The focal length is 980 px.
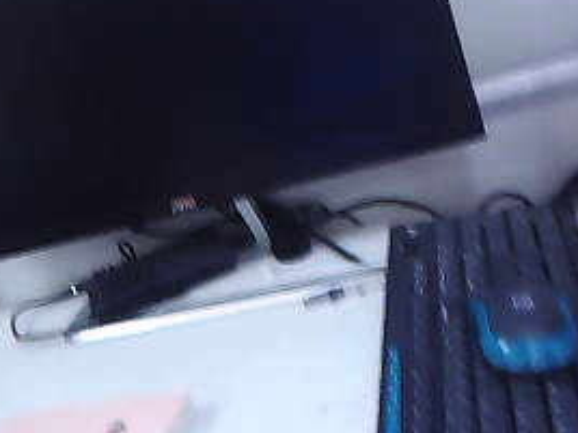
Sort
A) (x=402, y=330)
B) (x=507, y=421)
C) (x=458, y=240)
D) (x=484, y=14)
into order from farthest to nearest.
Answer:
1. (x=484, y=14)
2. (x=458, y=240)
3. (x=402, y=330)
4. (x=507, y=421)

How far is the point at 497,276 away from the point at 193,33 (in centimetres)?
31.6

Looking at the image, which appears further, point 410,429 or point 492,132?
point 492,132

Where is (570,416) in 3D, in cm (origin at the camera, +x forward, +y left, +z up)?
(56.7, -15.2, -10.9)

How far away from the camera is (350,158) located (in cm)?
84.2

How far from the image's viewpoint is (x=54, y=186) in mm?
895

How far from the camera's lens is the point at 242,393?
0.723 meters

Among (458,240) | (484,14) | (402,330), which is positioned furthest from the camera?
(484,14)

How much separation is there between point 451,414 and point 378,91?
0.316 m

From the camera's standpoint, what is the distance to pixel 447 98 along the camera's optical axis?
2.657ft

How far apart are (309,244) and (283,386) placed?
248mm

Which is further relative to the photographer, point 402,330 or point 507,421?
point 402,330

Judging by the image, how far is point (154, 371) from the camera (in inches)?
31.33

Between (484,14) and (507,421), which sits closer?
(507,421)

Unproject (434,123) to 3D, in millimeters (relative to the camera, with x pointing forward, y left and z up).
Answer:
(820, -119, 77)

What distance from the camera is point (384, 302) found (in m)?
0.731

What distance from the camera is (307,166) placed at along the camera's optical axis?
850mm

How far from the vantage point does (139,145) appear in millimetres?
866

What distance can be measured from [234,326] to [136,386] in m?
0.102

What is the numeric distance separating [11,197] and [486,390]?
49.7 centimetres

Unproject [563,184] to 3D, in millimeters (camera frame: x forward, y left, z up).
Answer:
(936, -251, 31)

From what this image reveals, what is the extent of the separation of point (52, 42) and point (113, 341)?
273 mm

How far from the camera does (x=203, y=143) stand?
0.856m
